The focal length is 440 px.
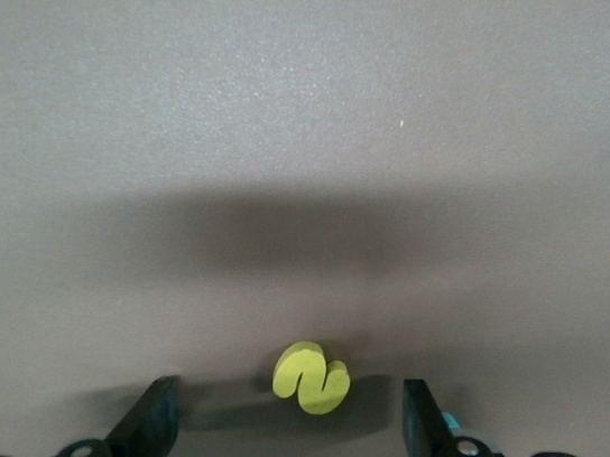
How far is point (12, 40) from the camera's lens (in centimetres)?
12.9

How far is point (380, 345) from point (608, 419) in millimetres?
93

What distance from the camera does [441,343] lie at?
0.150 metres

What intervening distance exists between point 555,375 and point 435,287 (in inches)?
2.28

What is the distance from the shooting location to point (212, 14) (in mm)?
131

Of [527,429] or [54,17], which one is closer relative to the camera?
[54,17]

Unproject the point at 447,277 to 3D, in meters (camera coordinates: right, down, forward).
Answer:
(0.049, 0.017, 0.147)

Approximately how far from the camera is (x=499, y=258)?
14.7 centimetres

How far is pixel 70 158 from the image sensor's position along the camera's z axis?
135 mm

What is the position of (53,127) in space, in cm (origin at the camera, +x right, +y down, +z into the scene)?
(-7.7, -3.1, 13.4)

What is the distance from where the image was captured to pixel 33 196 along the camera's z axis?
0.136 meters

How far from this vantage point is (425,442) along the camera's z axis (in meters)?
0.118

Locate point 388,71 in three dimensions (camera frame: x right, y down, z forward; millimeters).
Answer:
(26, -50, 136)

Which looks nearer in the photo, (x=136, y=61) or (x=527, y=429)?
(x=136, y=61)

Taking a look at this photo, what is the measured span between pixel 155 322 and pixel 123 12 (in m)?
0.096

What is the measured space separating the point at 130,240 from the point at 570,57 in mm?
154

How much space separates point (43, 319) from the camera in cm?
14.2

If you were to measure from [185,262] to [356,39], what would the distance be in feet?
0.291

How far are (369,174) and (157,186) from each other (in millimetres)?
67

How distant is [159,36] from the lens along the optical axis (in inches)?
5.16
